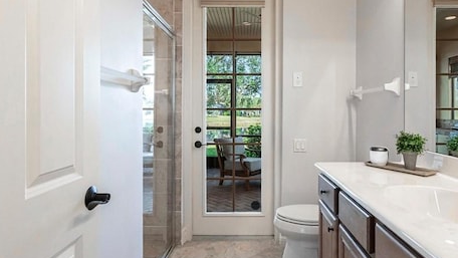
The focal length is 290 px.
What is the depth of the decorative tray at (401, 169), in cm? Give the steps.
Endpoints: (365, 162), (435, 174)
Physical span ≈ 39.3 cm
Span in pixels = √((435 − 365)² + (174 − 162)²) = 71 px
Distance = focal length × physical span / span in pixels = 290 × 39.3 / 71 = 160.5 cm
